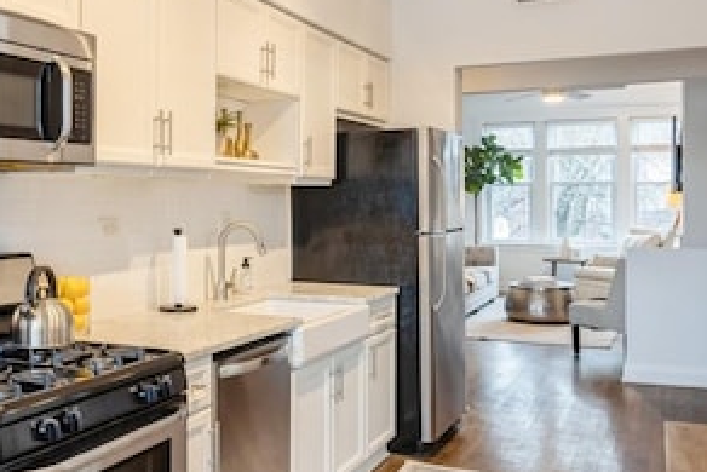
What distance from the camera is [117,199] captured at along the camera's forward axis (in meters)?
3.18

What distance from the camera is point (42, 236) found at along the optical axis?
9.08 feet

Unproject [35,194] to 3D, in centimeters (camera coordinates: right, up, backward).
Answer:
(-108, 14, -274)

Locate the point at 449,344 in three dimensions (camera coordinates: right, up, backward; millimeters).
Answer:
(522, -621, -4903)

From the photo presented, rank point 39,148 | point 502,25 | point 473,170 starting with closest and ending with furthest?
1. point 39,148
2. point 502,25
3. point 473,170

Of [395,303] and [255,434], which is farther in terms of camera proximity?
[395,303]

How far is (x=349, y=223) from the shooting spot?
185 inches

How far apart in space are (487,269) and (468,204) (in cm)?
122

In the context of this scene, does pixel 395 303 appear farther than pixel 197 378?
Yes

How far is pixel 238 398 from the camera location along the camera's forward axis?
9.24ft

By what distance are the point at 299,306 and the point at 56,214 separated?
152 cm

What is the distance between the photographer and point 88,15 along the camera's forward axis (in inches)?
99.3

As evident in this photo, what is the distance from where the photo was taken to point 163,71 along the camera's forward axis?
294 cm

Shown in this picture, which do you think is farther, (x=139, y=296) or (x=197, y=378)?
(x=139, y=296)

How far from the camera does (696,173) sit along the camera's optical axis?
6813 mm

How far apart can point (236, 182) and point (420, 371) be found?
5.02 feet

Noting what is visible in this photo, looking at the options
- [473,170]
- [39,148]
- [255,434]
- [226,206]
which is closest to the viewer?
[39,148]

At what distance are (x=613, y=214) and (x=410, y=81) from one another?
7.07 m

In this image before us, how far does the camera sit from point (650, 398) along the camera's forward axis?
621cm

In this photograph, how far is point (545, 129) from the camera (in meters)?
12.2

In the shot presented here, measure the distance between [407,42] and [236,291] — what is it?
2.30m

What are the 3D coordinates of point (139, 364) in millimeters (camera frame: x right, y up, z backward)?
(-584, -349, -2223)

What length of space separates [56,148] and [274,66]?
1.71 metres
